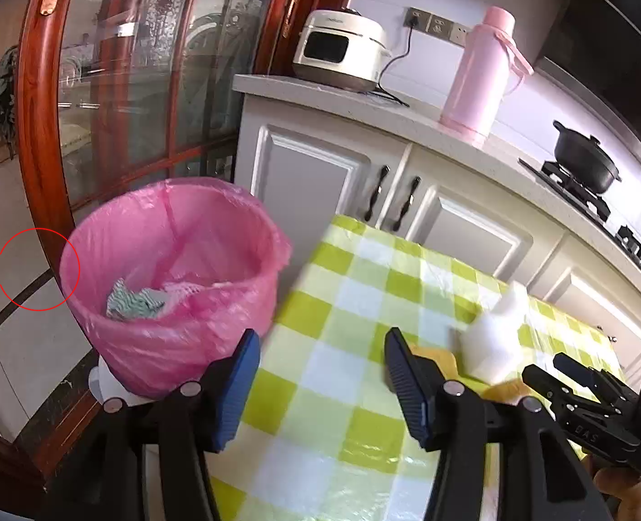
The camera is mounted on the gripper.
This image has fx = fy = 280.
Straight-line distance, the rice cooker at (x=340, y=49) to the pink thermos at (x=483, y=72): 0.352 m.
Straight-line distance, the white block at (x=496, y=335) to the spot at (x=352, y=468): 0.206 m.
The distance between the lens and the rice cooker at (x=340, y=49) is 0.548 m.
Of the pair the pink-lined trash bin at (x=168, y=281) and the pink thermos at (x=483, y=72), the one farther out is the pink thermos.
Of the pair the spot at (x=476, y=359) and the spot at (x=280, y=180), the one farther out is the spot at (x=280, y=180).
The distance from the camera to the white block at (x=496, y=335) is 0.260 m.
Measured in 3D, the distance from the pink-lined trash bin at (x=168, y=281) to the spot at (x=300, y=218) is 0.351 m.
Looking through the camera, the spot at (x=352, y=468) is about 0.186 m away.
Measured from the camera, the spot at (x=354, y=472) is 0.184 m away.
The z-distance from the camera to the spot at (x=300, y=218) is 0.650 m.
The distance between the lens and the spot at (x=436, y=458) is 0.199 m.
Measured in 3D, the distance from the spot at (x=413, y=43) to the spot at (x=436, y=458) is 1.144 m.
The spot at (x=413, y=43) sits 0.749 m from the camera.
